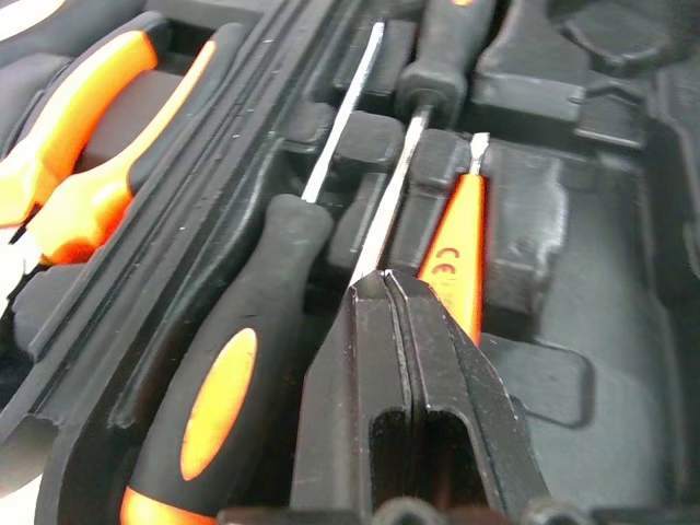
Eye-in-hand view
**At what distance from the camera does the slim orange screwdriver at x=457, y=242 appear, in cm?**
11.1 cm

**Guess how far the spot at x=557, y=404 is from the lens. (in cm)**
10.2 cm

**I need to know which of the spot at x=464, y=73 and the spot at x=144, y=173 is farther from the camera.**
the spot at x=464, y=73

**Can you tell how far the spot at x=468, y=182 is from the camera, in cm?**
12.1 cm

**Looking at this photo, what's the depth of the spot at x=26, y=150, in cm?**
11.8 cm

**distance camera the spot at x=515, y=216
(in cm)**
11.3 cm

